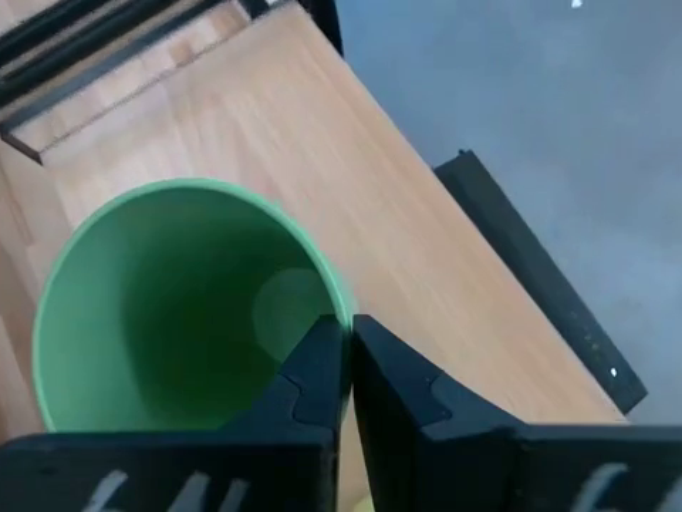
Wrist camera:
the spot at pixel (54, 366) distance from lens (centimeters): 10.4
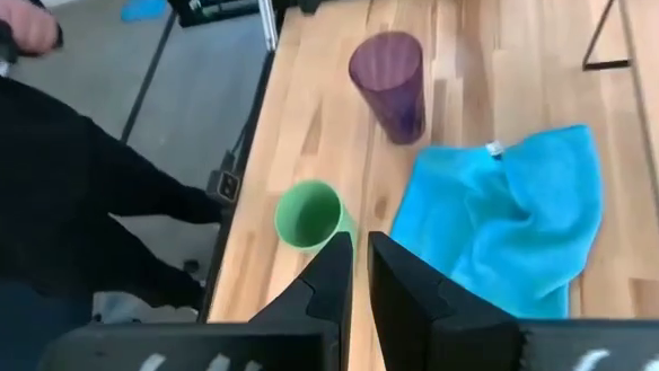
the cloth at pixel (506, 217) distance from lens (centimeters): 45.6
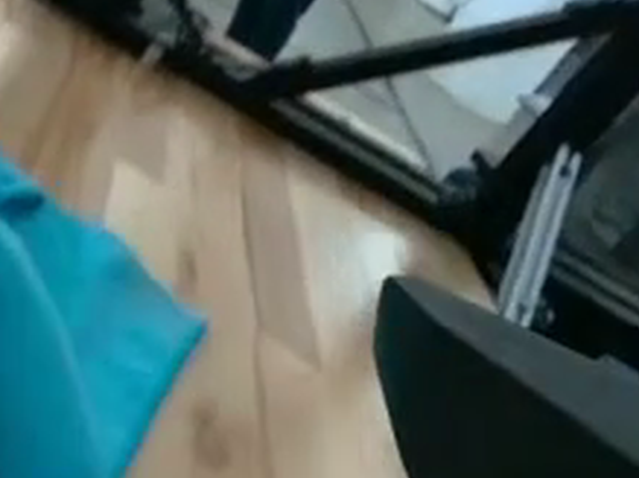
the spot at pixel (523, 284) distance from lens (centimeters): 77.2
